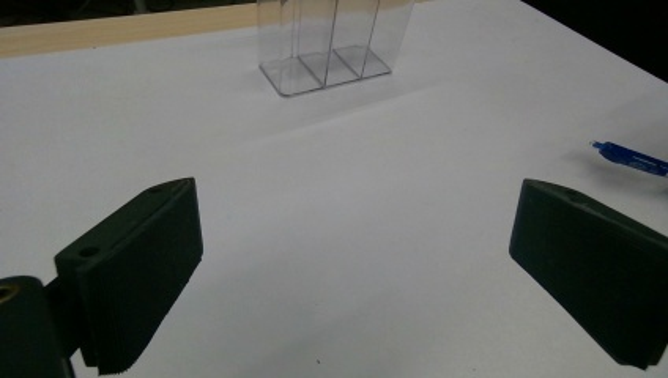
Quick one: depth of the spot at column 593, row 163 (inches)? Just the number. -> 12.2
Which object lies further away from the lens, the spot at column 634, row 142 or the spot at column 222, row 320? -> spot at column 634, row 142
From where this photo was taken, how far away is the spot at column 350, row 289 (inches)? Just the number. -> 8.0
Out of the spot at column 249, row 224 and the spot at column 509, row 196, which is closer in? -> spot at column 249, row 224
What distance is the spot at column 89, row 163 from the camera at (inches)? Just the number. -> 9.2
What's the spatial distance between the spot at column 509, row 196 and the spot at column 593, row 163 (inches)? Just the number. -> 4.4
